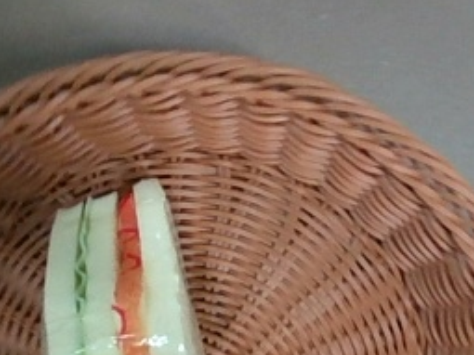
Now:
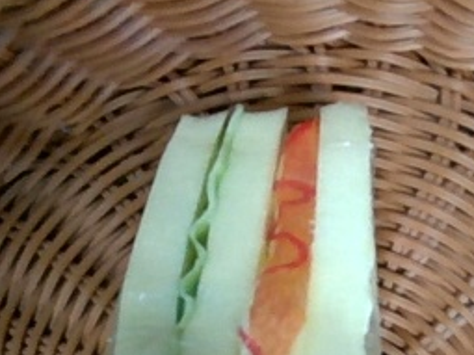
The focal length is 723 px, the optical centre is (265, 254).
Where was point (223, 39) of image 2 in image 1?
[82, 161]
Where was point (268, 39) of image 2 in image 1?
[109, 156]
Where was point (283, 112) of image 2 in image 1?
[115, 194]
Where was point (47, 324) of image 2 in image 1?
[6, 353]
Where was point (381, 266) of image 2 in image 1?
[207, 279]
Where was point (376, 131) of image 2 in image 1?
[182, 198]
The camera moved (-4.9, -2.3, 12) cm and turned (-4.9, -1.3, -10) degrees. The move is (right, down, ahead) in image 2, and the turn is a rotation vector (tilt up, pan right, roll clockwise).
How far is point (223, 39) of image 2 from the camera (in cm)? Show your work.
Match in image 1: (82, 161)
Lens distortion: small
Corrected for the turn = (82, 161) rotated by (4.9, 1.3, 10) degrees = (121, 69)
Disparity in x = 121 - 223 = -102 px
Pixels from centre = 121 - 265 = -144 px
Depth = (focal length * move right - pixels from centre * move ahead) / disparity = (723 * (-4.9) - (-144) * 12) / (-102) = (-3542.7 - (-1728)) / (-102) = -1814.7 / (-102) = 17.8 cm
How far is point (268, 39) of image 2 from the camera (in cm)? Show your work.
Match in image 1: (109, 156)
Lens distortion: small
Corrected for the turn = (109, 156) rotated by (4.9, 1.3, 10) degrees = (149, 68)
Disparity in x = 149 - 268 = -119 px
Pixels from centre = 149 - 265 = -116 px
Depth = (focal length * move right - pixels from centre * move ahead) / disparity = (723 * (-4.9) - (-116) * 12) / (-119) = (-3542.7 - (-1392)) / (-119) = -2150.7 / (-119) = 18.1 cm
